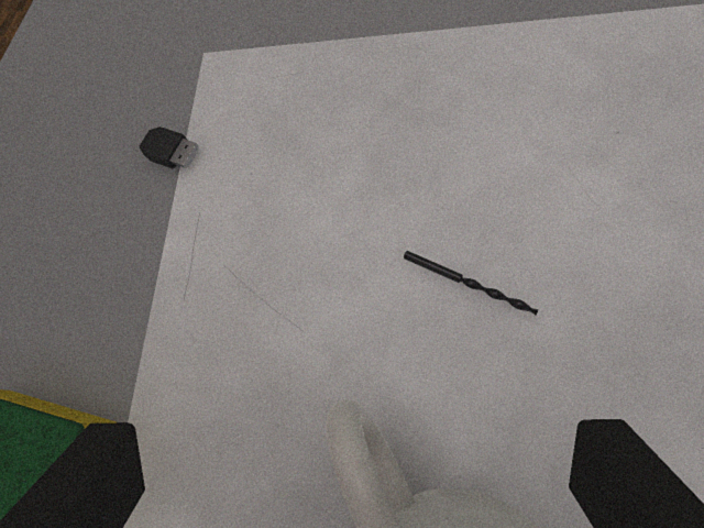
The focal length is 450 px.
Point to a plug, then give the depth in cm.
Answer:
(168,147), 23.2 cm

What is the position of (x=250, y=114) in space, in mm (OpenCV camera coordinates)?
(-54, -80, 241)

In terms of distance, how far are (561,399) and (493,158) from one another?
107mm

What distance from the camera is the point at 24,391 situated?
0.695 feet

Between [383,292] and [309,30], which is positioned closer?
[383,292]

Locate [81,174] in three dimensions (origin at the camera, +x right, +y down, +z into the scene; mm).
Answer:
(-150, -50, 249)

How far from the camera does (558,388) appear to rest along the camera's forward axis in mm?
171

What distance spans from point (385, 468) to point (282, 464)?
51mm

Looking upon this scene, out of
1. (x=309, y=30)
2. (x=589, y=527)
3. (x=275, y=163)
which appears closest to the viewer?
(x=589, y=527)

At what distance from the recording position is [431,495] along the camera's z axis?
0.154 meters

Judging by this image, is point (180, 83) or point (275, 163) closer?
point (275, 163)

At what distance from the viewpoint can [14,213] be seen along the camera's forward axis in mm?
249

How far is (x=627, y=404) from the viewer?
16.5cm

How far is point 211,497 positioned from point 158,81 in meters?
0.223

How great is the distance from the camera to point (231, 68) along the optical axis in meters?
0.254

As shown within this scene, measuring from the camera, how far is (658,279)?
6.98 inches

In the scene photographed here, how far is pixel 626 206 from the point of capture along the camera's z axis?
18.9cm

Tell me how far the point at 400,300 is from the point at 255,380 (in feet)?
0.233
